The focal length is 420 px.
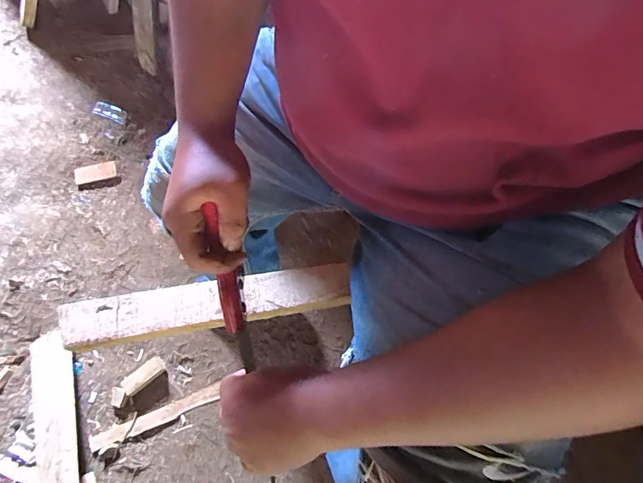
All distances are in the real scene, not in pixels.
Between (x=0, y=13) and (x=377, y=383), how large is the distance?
5.757 ft

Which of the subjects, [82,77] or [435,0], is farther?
[82,77]

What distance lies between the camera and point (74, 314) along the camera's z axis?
495mm

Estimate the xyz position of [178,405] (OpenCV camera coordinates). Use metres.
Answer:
(-0.360, 0.413, 1.044)

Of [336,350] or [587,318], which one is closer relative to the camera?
[587,318]

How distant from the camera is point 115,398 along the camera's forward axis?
3.425ft

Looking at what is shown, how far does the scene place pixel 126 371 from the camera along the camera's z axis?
1.07 m

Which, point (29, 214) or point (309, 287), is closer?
point (309, 287)

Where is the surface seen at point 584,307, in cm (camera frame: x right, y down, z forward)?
(13.6, 3.4, 21.5)

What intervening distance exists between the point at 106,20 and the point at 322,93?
4.458 ft

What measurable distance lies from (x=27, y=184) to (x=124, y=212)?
30.3 centimetres

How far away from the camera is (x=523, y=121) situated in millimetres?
224

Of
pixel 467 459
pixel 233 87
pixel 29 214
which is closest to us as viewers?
pixel 467 459

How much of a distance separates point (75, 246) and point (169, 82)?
22.37 inches

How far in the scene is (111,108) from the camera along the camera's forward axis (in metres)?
1.27

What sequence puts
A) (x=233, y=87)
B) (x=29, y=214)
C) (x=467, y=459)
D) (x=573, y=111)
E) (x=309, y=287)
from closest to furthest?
(x=573, y=111), (x=467, y=459), (x=233, y=87), (x=309, y=287), (x=29, y=214)

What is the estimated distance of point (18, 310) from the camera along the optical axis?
3.667 ft

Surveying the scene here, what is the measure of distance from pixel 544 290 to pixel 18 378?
50.28 inches

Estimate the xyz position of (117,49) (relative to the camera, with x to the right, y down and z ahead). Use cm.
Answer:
(-64.6, -60.7, 131.5)

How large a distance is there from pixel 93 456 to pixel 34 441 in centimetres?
15.4

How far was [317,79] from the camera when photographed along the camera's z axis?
298 mm

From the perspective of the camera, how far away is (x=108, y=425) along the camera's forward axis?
3.395 feet

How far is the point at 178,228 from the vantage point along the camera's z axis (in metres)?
0.35
